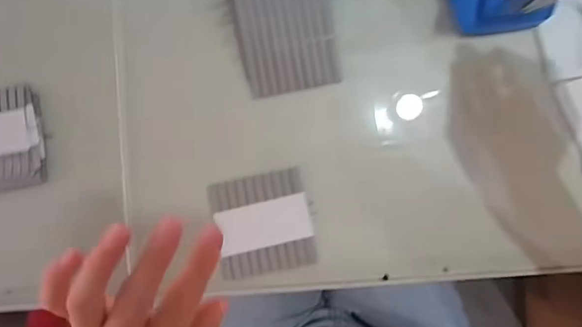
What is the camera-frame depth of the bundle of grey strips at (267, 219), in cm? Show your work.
Edges: (252, 175), (271, 273)
Actual size across the line of sight ≈ 8.2 cm
Size in pixels = √((271 − 252)² + (273 − 175)²) = 100 px
Focal length ≈ 390 px
Distance = focal length × actual size ÷ size in pixels = 390 × 8.2 ÷ 100 = 32.0 cm
